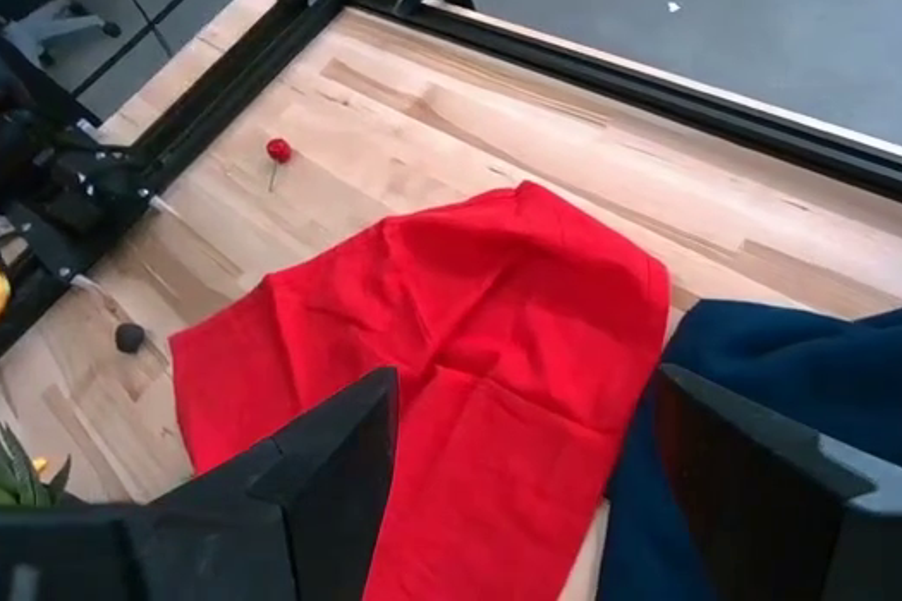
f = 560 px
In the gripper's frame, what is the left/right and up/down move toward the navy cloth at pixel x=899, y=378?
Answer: Move the gripper 21.8 centimeters right and 9.5 centimeters down.
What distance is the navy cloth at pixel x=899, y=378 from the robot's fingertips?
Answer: 29.3 centimeters, roughly.
